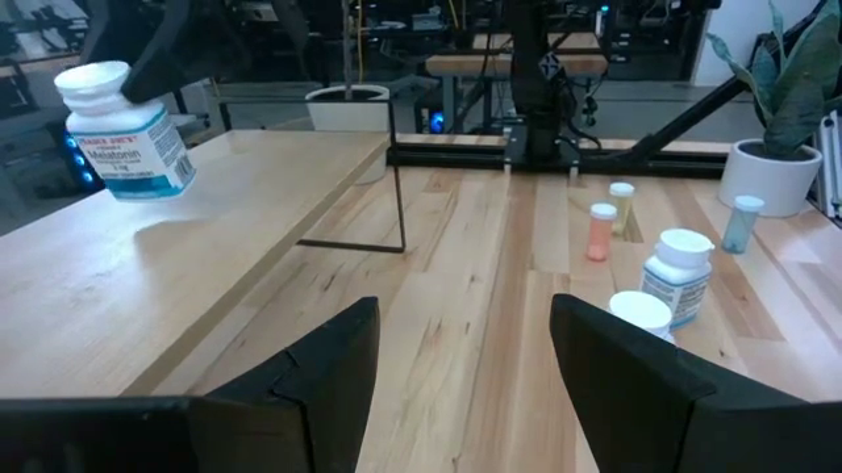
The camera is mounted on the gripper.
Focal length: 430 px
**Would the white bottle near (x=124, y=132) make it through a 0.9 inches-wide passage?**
no

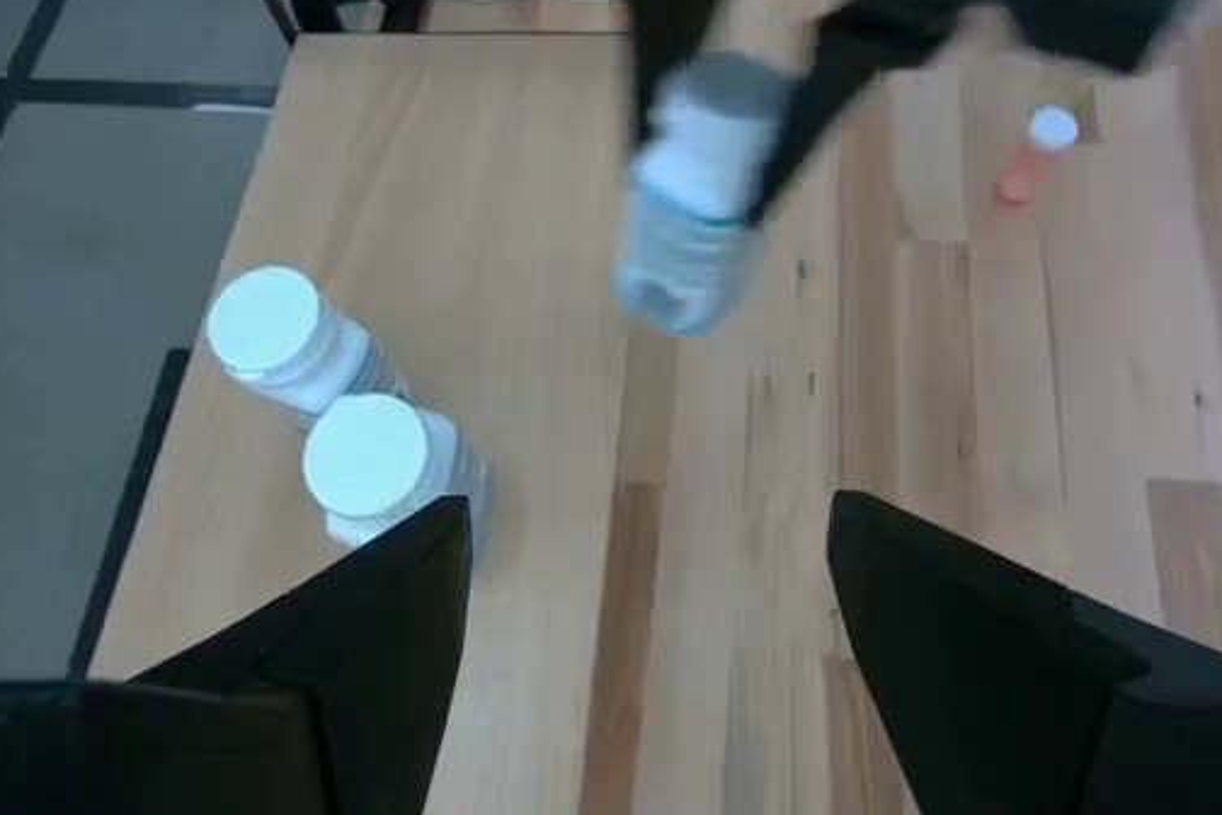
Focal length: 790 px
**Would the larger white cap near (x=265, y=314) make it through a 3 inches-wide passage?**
yes

